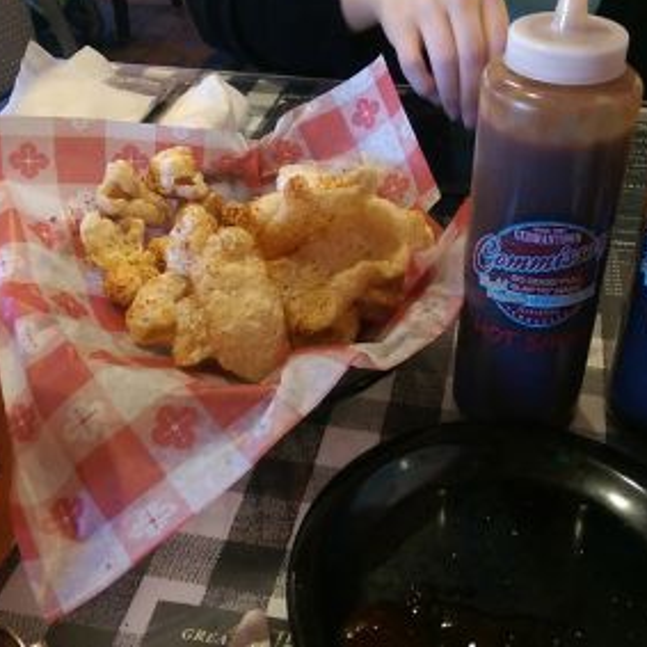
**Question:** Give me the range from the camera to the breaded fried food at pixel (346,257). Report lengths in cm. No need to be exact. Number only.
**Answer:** 71

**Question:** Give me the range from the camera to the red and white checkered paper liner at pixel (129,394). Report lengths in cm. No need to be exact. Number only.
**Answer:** 63

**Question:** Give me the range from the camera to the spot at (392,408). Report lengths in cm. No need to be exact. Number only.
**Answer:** 68

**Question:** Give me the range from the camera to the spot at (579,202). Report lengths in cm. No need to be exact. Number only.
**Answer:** 59

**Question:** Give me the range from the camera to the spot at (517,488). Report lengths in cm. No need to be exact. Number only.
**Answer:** 61

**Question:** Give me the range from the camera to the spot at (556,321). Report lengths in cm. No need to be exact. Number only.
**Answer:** 62

